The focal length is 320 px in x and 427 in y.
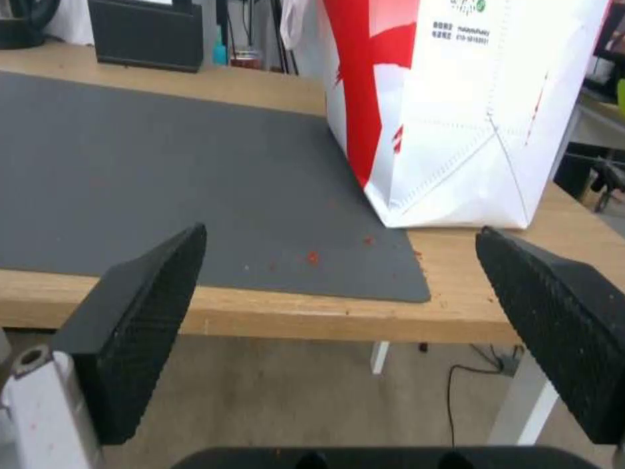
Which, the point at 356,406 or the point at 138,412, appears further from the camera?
the point at 356,406

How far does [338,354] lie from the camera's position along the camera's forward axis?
1.26m

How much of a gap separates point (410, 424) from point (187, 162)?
1044mm

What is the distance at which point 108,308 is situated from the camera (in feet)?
0.25

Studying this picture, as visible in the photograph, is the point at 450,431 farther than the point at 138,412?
Yes

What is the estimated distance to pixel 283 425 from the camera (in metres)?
1.03

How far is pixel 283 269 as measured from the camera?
0.851 feet

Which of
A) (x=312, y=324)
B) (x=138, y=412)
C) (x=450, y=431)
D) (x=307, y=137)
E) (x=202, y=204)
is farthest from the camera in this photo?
(x=450, y=431)

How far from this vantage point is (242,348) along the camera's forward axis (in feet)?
3.97

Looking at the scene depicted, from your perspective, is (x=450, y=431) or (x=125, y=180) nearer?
(x=125, y=180)

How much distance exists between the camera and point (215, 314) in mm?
221

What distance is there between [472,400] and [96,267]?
52.64 inches

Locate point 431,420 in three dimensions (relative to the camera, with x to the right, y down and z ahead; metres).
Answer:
(0.427, 0.500, 1.132)

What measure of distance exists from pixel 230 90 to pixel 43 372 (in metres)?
0.60

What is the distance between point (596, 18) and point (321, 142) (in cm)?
31.4

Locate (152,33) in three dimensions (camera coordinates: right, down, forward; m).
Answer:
(-0.315, -0.297, 0.628)

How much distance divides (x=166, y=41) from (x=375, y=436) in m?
1.02

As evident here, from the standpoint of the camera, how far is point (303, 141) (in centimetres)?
47.3

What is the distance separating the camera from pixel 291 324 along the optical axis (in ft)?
0.74

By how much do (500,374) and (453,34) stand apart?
138.4cm

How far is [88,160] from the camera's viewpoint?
1.165ft

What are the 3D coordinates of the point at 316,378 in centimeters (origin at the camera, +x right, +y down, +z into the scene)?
(1.6, 39.6, 117.0)

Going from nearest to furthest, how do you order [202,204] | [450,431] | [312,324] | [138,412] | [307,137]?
[138,412] → [312,324] → [202,204] → [307,137] → [450,431]
